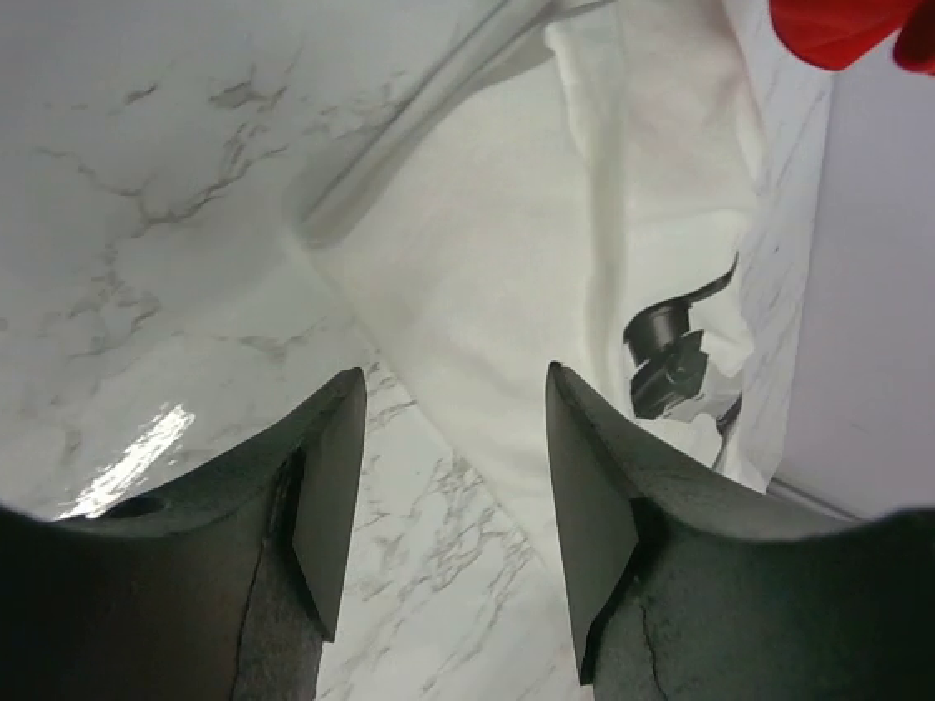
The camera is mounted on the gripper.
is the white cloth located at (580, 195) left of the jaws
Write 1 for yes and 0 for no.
0

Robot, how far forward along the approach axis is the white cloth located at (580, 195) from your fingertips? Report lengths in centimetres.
12 centimetres

